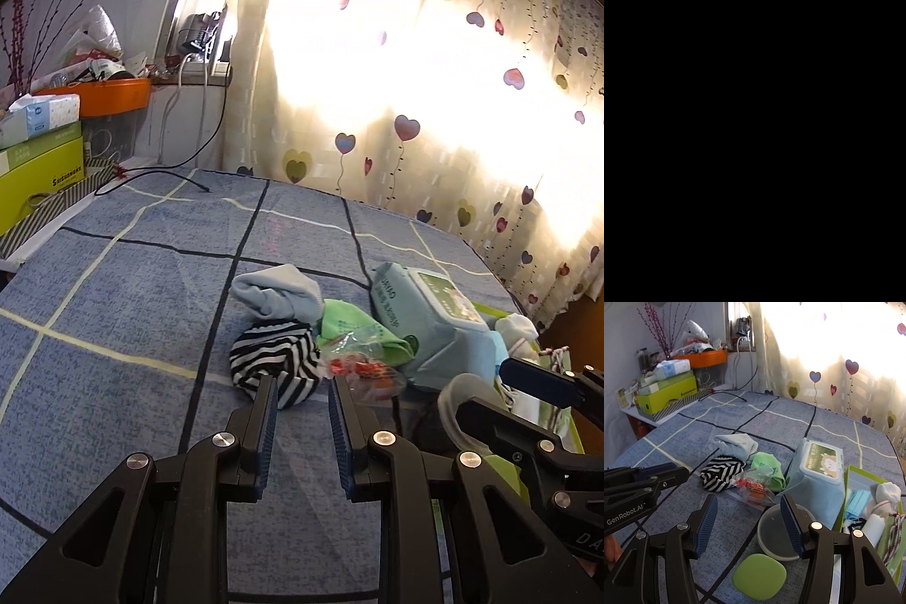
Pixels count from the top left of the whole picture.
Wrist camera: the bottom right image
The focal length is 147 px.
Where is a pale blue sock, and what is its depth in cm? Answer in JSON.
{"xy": [736, 443], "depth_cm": 27.1}
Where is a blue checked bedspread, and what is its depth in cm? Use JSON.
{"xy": [772, 421], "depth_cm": 42.2}
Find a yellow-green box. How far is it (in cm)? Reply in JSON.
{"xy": [669, 396], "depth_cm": 53.2}
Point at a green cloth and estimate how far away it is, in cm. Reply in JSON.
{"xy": [767, 467], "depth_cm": 25.7}
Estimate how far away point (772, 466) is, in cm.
26.7
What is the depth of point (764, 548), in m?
0.132
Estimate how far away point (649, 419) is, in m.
0.495
